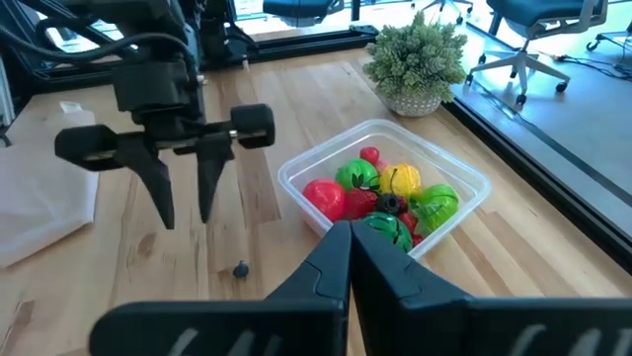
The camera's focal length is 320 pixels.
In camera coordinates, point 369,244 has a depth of eight centimetres.
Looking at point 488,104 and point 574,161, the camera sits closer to point 574,161.
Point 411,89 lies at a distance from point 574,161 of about one hundred ninety-eight centimetres.
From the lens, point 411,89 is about forty-seven centimetres away.
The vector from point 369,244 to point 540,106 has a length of two hundred eighty-three centimetres.
